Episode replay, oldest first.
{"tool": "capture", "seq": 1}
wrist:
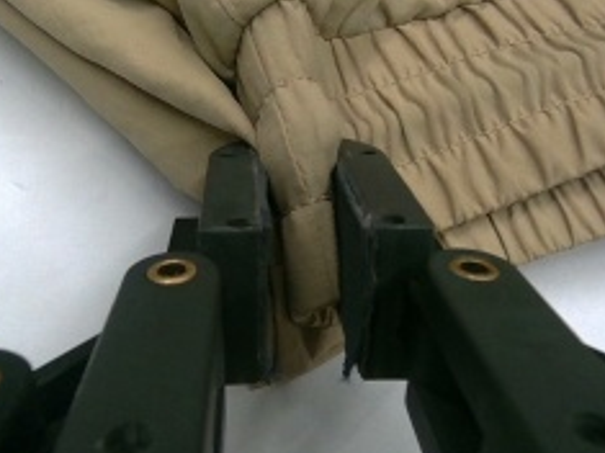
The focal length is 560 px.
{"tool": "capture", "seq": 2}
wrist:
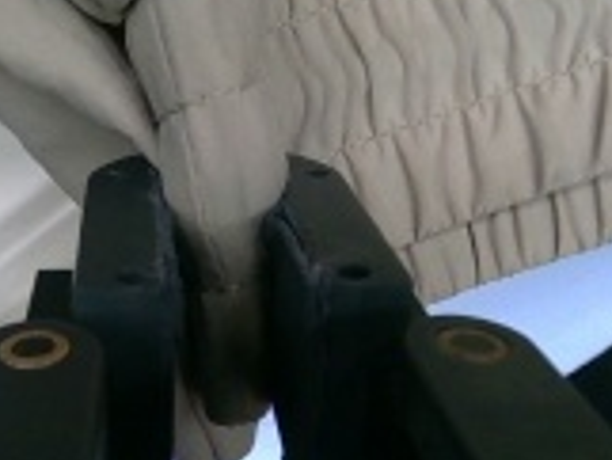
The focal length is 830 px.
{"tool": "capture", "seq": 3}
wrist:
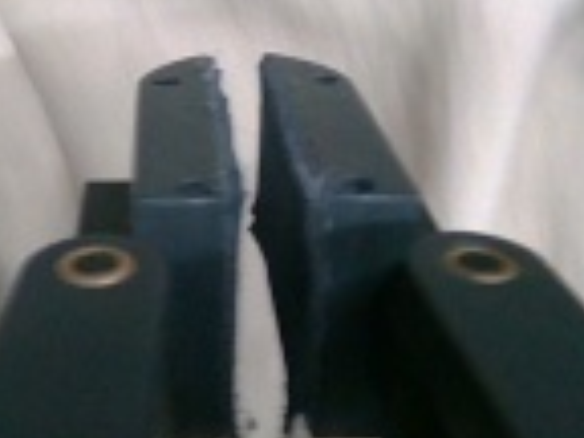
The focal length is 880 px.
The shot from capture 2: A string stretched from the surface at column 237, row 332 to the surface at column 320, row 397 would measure 2.0 cm.
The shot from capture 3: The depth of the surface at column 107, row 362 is 6.7 cm.
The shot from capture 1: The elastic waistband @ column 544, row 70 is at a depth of 11.5 cm.
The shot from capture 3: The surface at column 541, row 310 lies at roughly 7.6 cm from the camera.
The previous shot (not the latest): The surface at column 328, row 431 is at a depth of 8.7 cm.
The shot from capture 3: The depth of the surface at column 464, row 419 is 6.9 cm.
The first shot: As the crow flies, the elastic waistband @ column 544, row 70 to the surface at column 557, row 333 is 6.9 cm.
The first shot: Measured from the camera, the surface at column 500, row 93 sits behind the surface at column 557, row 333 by 4.8 cm.
